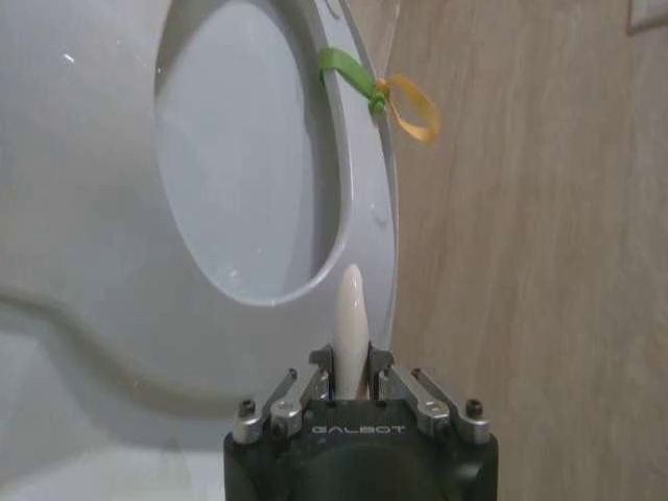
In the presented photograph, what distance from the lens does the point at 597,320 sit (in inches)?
19.74

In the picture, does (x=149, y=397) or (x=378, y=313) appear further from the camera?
(x=378, y=313)

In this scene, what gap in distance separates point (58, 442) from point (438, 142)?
2.575 ft

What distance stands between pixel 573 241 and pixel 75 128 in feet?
2.144

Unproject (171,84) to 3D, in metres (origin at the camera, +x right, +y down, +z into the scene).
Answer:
(-0.149, -0.115, 0.310)

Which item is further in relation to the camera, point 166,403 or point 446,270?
point 446,270

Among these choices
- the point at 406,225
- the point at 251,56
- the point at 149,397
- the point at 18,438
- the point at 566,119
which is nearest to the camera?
the point at 18,438

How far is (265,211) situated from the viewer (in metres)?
0.375

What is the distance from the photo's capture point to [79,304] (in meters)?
0.210

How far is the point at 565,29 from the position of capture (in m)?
0.665

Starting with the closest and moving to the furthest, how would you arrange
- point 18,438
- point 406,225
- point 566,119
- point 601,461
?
1. point 18,438
2. point 601,461
3. point 566,119
4. point 406,225

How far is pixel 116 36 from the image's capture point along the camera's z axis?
21.2 centimetres

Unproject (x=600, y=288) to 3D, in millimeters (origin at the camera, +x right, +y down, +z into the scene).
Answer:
(407, 42, 509)

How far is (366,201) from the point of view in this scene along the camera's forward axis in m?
0.383

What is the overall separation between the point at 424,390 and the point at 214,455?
23.2 centimetres

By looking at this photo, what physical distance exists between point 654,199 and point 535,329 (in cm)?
21.7

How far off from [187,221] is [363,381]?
20.2cm

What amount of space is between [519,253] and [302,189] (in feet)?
1.405

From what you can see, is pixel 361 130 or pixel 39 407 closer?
pixel 39 407

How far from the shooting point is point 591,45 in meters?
0.621

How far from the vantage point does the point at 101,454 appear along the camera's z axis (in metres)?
0.239

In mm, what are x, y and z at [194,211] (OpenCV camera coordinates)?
(-128, -28, 311)

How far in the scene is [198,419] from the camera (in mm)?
290
